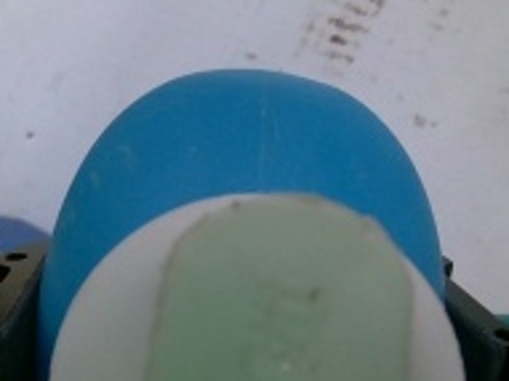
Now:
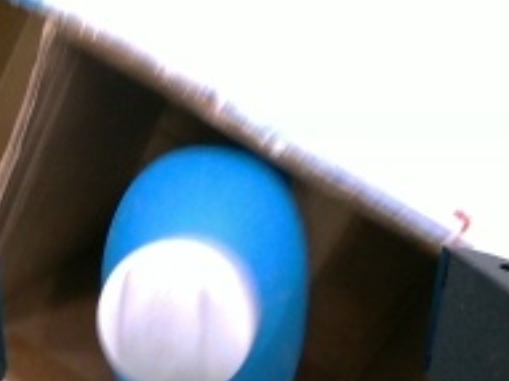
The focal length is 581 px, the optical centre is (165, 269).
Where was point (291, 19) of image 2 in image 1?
hidden
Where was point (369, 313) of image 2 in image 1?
out of view
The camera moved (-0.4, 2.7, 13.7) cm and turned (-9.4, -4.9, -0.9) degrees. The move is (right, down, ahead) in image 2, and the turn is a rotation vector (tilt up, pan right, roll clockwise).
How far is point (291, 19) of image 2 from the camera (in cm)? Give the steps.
Match in image 1: hidden, so can't triangulate
Depth by eye ~ 27.6 cm
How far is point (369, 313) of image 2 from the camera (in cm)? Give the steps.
Match in image 1: out of view, so can't triangulate
Depth by eye ~ 30.2 cm
